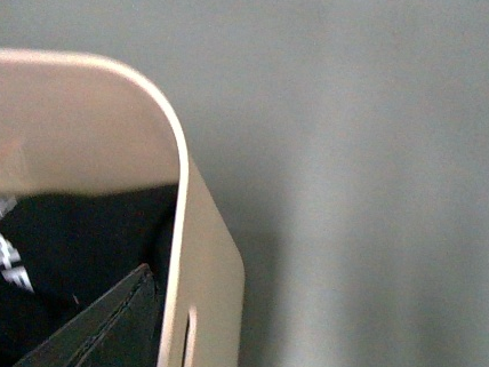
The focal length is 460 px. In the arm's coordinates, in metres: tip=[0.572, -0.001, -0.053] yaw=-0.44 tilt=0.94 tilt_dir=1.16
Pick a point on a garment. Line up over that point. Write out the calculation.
Garment: pixel (17, 264)
Going straight down, the gripper lands at: (315, 342)
Offset right in the picture ~ -0.213 m
Offset up in the picture ~ 0.047 m
Picture right, in the arm's axes = (cos(yaw), sin(yaw)) = (cos(-0.44), sin(-0.44)) = (0.905, -0.426)
Picture up, in the arm's axes = (-sin(yaw), cos(yaw)) = (0.426, 0.905)
Move = offset right * picture right + offset up * picture up = -0.213 * (0.905, -0.426) + 0.047 * (0.426, 0.905) = (-0.173, 0.133) m
New position = tip + move = (0.572, -0.001) + (-0.173, 0.133) = (0.399, 0.132) m
Distance to move = sqrt((-0.173)**2 + 0.133**2) = 0.218 m
Already lined up (within 0.02 m)? 0.218 >= 0.02, so no
